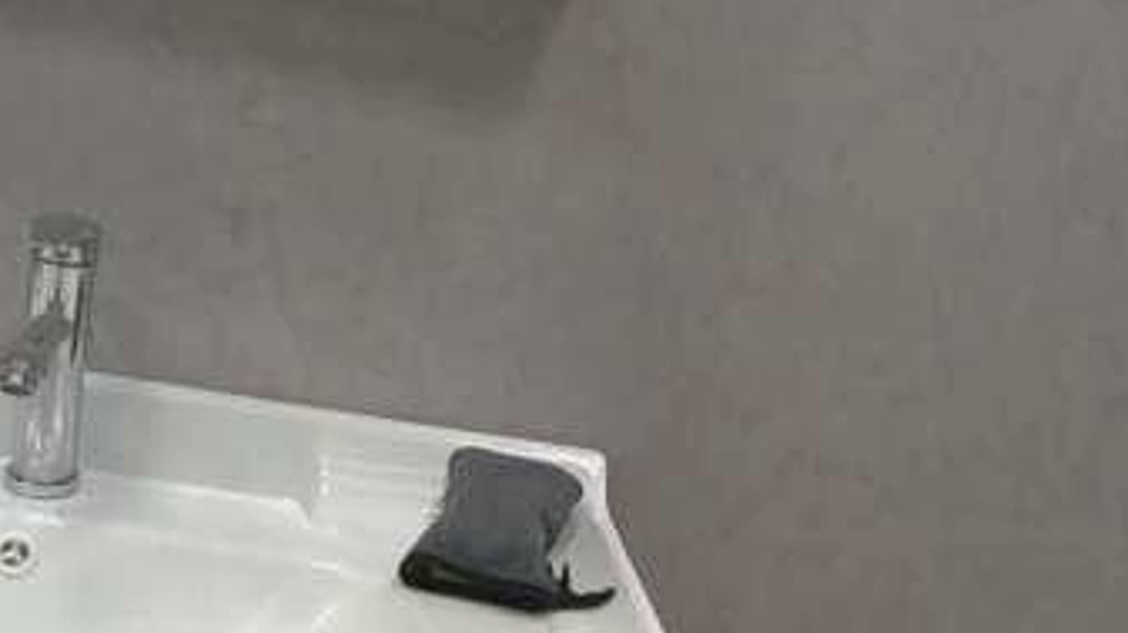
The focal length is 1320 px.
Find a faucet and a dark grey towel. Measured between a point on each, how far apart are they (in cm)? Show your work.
Faucet: at (38, 370), depth ≈ 81.6 cm
Dark grey towel: at (490, 544), depth ≈ 89.7 cm
Offset across the image ≈ 30.1 cm
Depth offset = 89.7 - 81.6 = 8.1 cm
Straight-line distance = sqrt(offset across the image^2 + depth offset^2) = sqrt(30.1^2 + 8.1^2) = 31.2 cm
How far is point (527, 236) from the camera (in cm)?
101.2
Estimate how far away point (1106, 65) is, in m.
1.06
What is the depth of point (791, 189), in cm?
103.9
